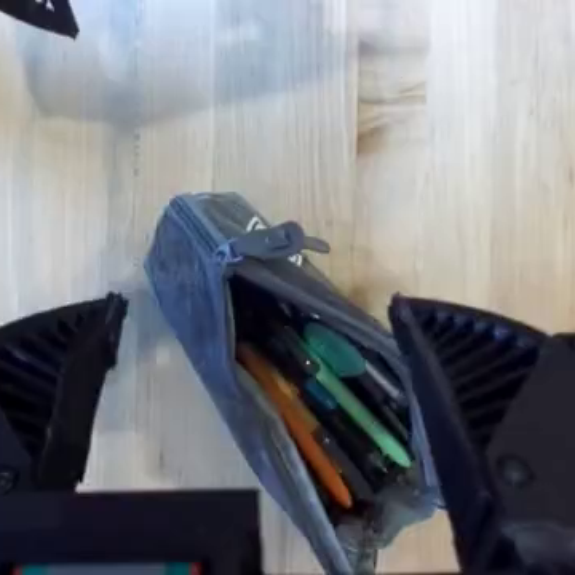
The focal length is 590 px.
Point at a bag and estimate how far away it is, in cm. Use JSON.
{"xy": [233, 277], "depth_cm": 29.8}
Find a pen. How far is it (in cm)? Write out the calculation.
Pixel: (297, 416)
Endpoints: (246, 344), (352, 502)
Apparent span = √((352 − 246)² + (502 − 344)²) = 190 px
Actual span ≈ 10.9 cm
Depth = focal length × actual span / apparent span = 590 × 10.9 / 190 = 33.8 cm
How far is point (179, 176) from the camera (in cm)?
36.5
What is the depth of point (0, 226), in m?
0.356
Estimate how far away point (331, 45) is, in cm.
37.3
